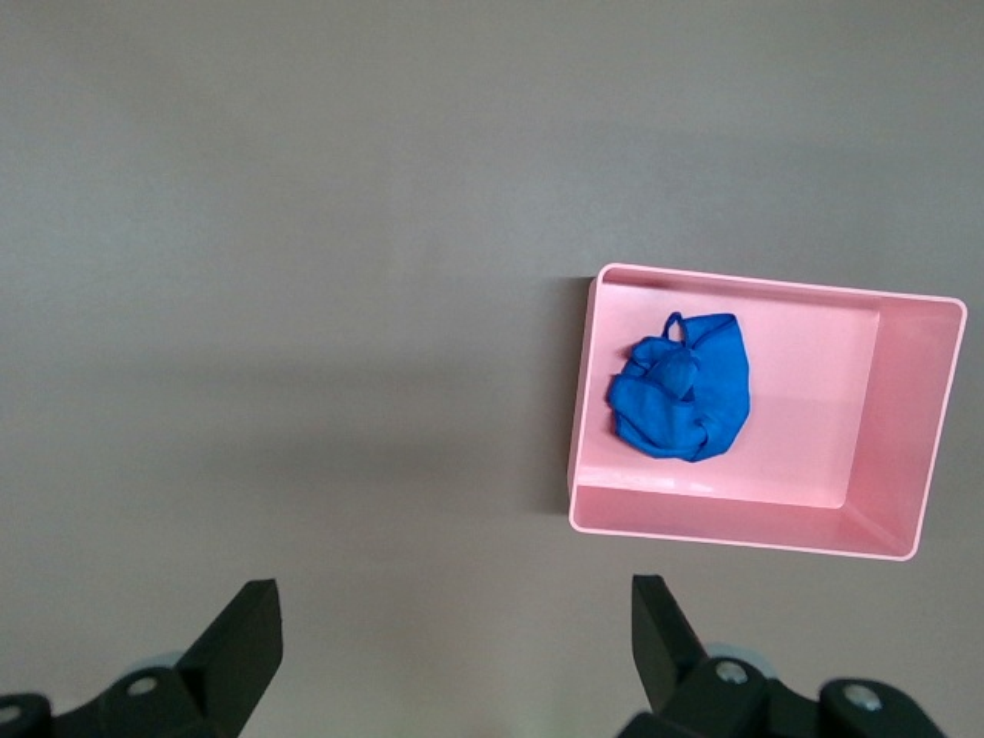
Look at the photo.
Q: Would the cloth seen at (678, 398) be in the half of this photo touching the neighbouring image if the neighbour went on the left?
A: no
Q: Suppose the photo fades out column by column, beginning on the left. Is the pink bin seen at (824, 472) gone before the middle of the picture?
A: no
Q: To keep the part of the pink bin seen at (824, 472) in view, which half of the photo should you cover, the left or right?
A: left
